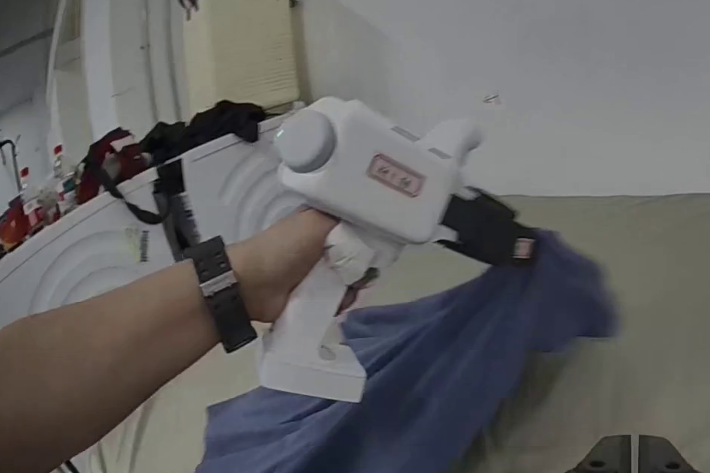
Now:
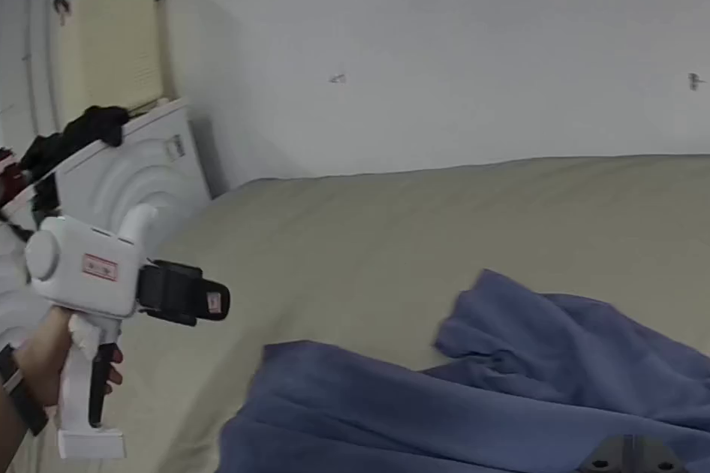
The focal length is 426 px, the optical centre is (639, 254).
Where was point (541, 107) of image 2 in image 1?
[703, 143]
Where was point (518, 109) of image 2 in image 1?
[679, 144]
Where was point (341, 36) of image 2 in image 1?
[497, 57]
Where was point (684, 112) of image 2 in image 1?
out of view
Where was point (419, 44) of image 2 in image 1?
[580, 72]
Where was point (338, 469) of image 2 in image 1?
out of view
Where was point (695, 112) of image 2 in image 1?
out of view
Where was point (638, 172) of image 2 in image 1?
out of view
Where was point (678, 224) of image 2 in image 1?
out of view
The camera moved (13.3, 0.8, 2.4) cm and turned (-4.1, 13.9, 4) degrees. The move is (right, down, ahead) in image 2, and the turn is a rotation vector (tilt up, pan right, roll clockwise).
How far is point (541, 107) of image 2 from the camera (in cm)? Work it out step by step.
Match in image 1: (703, 143)
Lens distortion: too large to triangulate
Depth by eye ~ 102.8 cm
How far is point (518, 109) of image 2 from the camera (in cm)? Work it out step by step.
Match in image 1: (679, 144)
Lens distortion: too large to triangulate
Depth by eye ~ 102.7 cm
